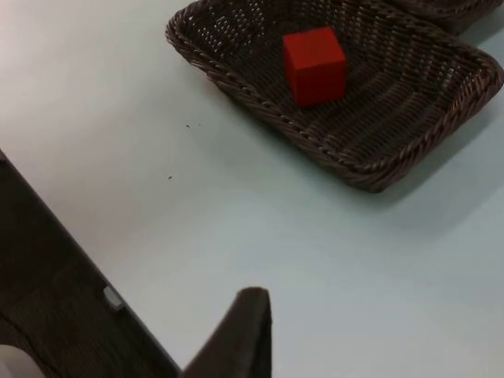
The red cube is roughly 5.7 centimetres across.
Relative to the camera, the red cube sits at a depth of 51.8 centimetres.
